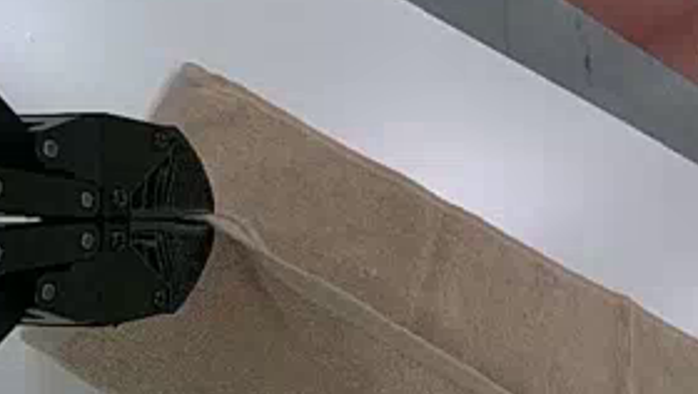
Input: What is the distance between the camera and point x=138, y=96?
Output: 13.5 inches
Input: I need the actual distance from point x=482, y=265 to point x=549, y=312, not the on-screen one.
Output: 2.7 inches
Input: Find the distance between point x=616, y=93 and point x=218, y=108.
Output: 82.8 inches
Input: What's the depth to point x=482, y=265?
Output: 15.7 inches
